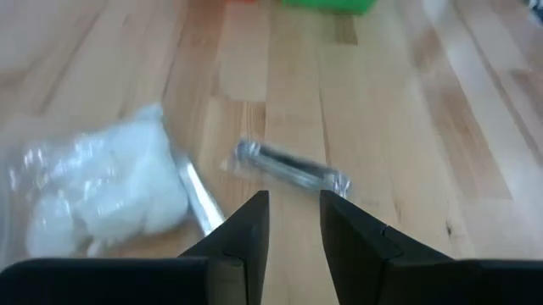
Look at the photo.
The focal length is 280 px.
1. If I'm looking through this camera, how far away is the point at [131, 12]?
I'd estimate 257 millimetres.
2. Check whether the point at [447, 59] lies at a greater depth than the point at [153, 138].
Yes
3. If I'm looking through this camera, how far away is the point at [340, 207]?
Estimated at 87 millimetres.
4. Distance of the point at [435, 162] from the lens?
It's roughly 203 millimetres from the lens.
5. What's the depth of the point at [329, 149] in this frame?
Close to 199 millimetres.
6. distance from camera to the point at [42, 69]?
Roughly 211 millimetres from the viewpoint.
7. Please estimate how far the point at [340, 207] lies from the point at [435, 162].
Just about 153 millimetres.
